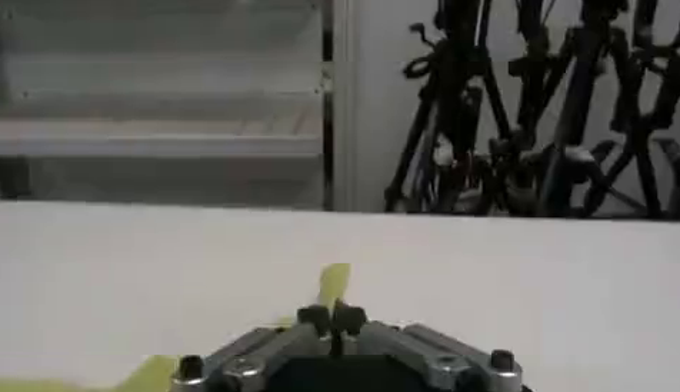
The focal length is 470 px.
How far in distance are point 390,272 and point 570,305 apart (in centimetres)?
11.5

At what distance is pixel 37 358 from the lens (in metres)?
0.250

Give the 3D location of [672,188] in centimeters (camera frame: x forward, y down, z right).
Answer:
(112.0, -1.7, 76.8)

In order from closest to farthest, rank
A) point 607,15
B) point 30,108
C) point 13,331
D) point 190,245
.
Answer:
1. point 13,331
2. point 190,245
3. point 607,15
4. point 30,108

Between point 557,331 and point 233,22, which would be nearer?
point 557,331

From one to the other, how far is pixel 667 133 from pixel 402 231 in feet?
3.398

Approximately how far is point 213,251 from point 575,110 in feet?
2.867

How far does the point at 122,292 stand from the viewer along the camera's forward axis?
1.016 ft

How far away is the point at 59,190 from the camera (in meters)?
1.302

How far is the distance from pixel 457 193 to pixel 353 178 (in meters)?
0.484

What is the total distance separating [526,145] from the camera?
3.170ft

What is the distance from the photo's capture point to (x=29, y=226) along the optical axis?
399mm

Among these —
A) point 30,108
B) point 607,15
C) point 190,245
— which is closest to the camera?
point 190,245

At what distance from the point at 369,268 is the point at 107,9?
3.706 ft

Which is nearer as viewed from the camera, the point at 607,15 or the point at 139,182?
the point at 607,15

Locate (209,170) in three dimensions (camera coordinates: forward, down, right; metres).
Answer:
(1.260, -0.066, -0.352)

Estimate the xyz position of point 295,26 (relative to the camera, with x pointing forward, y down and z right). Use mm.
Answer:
(1142, -403, -109)

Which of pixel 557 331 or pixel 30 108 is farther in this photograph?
pixel 30 108

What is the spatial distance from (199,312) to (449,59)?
78.4 cm

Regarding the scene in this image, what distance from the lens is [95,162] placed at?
1.274 m

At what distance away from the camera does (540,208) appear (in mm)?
999

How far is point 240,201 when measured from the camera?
1.276 m

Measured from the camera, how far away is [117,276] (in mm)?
327
